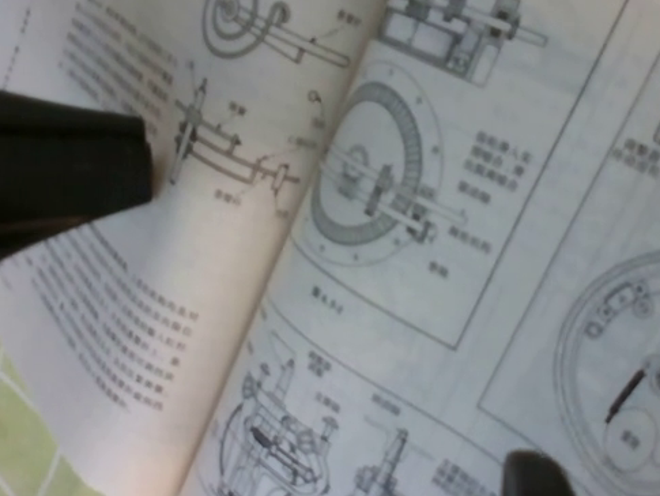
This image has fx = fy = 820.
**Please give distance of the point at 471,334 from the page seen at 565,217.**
approximately 3.2 centimetres

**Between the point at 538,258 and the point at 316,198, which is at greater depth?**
the point at 316,198

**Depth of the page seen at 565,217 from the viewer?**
approximately 17.6 centimetres

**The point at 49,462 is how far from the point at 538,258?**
approximately 20.8 centimetres

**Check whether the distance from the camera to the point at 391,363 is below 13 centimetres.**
no

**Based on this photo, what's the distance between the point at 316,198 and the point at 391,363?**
approximately 4.9 centimetres

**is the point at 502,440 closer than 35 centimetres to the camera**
yes

